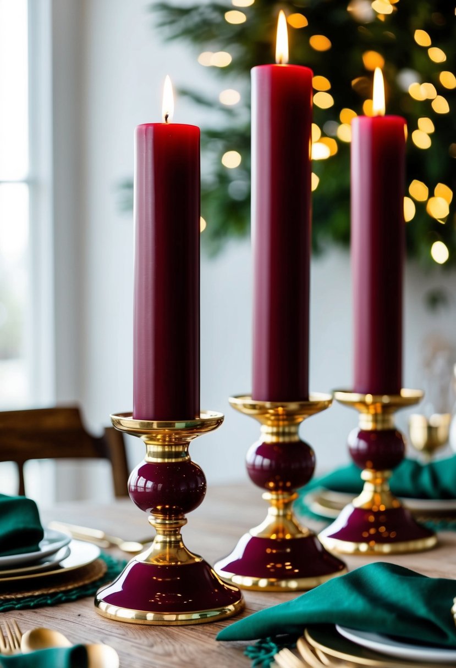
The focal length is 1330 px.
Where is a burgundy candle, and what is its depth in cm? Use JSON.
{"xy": [281, 228], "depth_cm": 105.0}
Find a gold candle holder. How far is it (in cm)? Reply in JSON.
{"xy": [167, 556], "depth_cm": 94.9}
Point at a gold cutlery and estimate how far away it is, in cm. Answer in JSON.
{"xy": [100, 536], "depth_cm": 118.7}
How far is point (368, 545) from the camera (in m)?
1.13
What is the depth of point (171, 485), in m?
0.94
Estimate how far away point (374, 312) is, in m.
1.18
